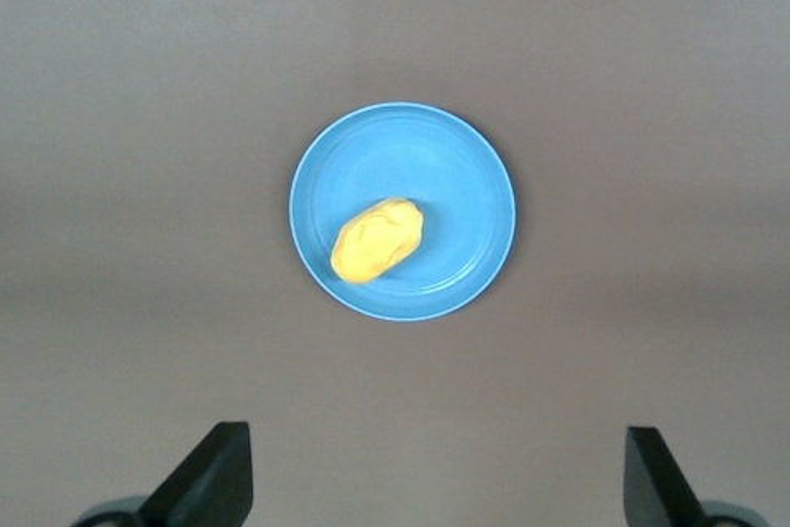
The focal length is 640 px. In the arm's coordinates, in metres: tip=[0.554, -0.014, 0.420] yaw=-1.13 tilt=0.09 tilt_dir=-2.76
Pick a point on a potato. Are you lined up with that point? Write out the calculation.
Potato: at (376, 238)
Spot straight below the gripper: (472, 180)
Gap right in the image: about -0.079 m
Gap up in the image: about -0.041 m
Image right, in the arm's axes = (cos(yaw), sin(yaw)) = (cos(-1.13), sin(-1.13)) = (0.427, -0.904)
Image up, in the arm's axes = (-sin(yaw), cos(yaw)) = (0.904, 0.427)
Move = gap right * image right + gap up * image up = -0.079 * (0.427, -0.904) + (-0.041) * (0.904, 0.427) = (-0.071, 0.054) m
Goal = tip + move = (0.554, -0.014) + (-0.071, 0.054) = (0.483, 0.040) m
Distance to move = sqrt((-0.071)^2 + 0.054^2) = 0.089 m
Lined up (within 0.02 m)? 0.089 >= 0.02, so no
